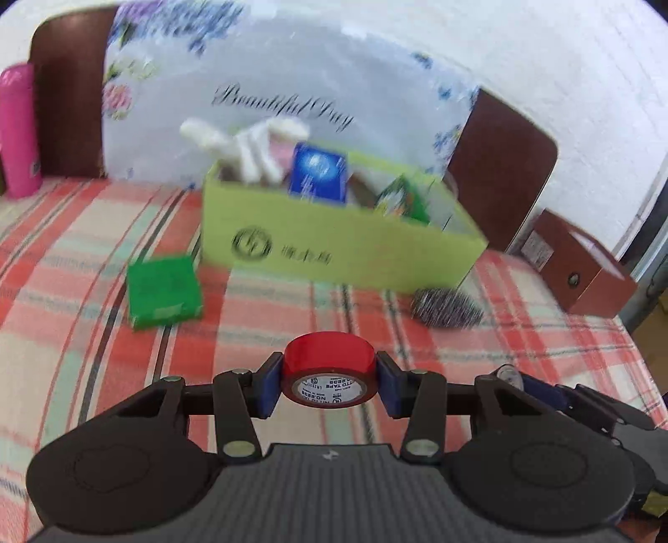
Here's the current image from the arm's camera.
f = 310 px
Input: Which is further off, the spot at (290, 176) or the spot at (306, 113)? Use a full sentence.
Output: In terms of distance to the camera, between the spot at (290, 176) and the spot at (306, 113) the larger belongs to the spot at (306, 113).
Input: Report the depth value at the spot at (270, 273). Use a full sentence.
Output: From where the picture was taken, the spot at (270, 273) is about 29.5 cm away.
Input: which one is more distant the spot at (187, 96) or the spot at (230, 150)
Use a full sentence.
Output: Of the spot at (187, 96) and the spot at (230, 150), the more remote from the camera is the spot at (187, 96).
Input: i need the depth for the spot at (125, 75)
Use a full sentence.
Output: By my estimate, the spot at (125, 75) is 25.2 cm from the camera.
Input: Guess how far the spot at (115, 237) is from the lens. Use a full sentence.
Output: The distance from the camera to the spot at (115, 237) is 26.6 cm.
